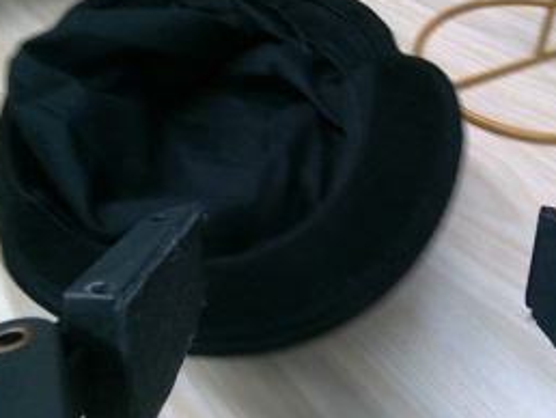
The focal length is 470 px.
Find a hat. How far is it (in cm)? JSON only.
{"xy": [220, 91], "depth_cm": 25.8}
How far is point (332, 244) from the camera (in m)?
0.155
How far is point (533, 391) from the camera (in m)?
0.178
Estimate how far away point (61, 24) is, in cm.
20.7
